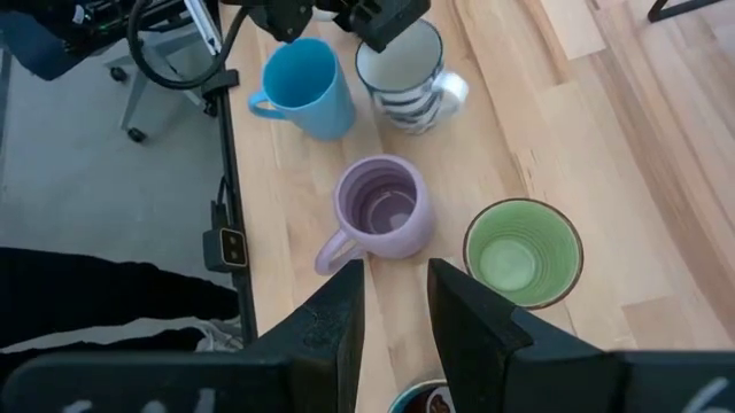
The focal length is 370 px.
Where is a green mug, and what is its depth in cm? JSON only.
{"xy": [524, 256], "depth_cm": 37.7}
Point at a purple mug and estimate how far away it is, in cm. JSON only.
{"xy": [384, 211], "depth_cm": 42.0}
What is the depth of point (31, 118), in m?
1.91
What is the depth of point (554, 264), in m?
0.32
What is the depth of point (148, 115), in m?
1.70
